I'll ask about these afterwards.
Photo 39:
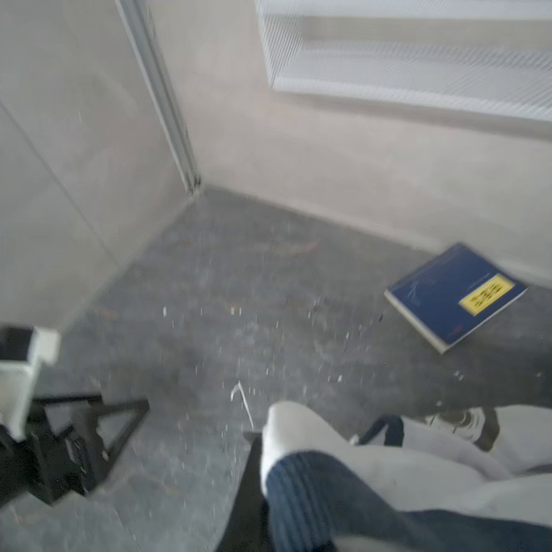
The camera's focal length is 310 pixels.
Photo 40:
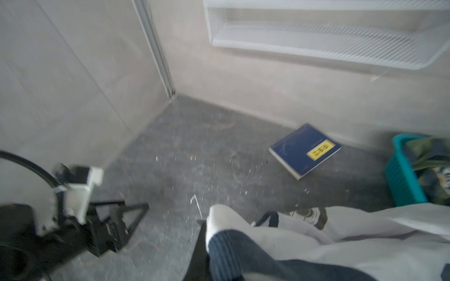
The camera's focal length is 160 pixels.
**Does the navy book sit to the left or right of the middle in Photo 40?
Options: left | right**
right

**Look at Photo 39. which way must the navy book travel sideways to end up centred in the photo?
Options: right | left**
left

